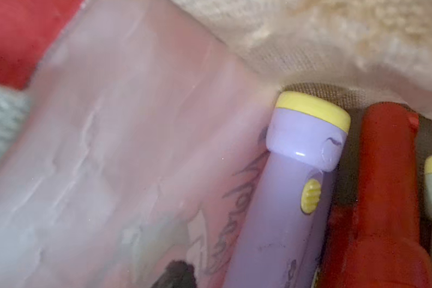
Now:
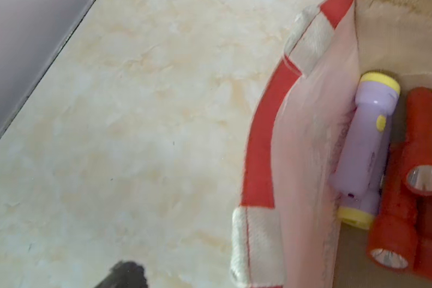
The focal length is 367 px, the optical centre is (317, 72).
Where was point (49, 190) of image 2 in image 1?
out of view
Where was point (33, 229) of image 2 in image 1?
out of view
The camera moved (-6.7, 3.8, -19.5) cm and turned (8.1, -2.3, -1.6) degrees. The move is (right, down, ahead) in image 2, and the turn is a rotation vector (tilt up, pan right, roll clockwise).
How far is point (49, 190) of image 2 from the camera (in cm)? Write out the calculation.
In image 1: out of view, so can't triangulate
Depth ≈ 48.3 cm
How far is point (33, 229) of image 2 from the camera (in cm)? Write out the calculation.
In image 1: out of view, so can't triangulate
Depth ≈ 46.5 cm
